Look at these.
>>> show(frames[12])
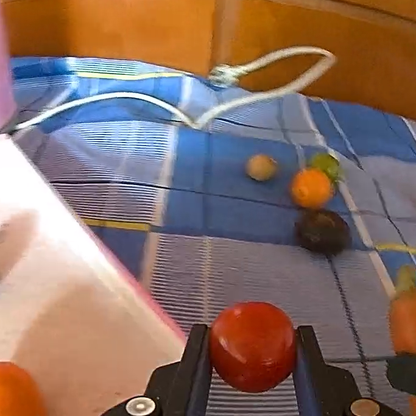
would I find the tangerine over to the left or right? left
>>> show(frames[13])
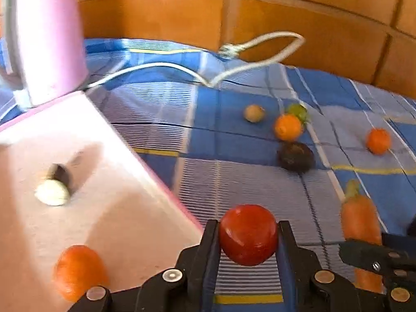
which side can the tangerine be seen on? left
